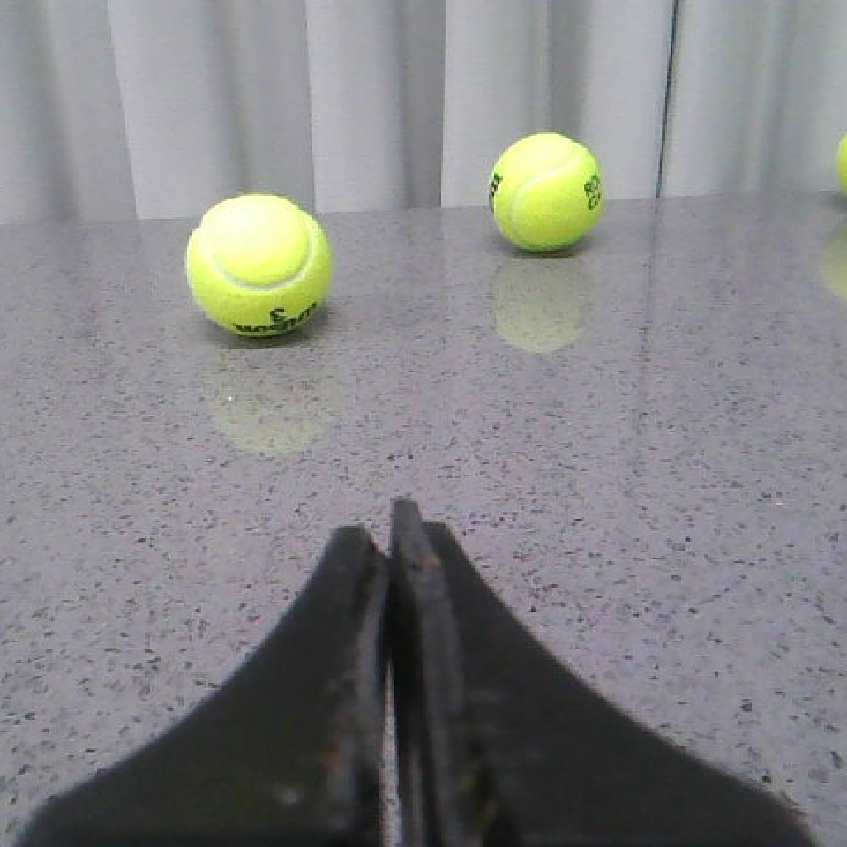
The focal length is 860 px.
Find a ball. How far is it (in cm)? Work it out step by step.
Location: (256, 256)
Edges: (186, 265), (330, 265)
Span in pixels = 330 - 186 = 144 px
Actual span ≈ 7.0 cm
Depth = focal length * actual span / span in pixels = 860 * 7.0 / 144 = 41.8 cm
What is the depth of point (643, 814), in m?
0.060
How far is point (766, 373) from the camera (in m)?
0.362
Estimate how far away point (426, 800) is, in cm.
8.4
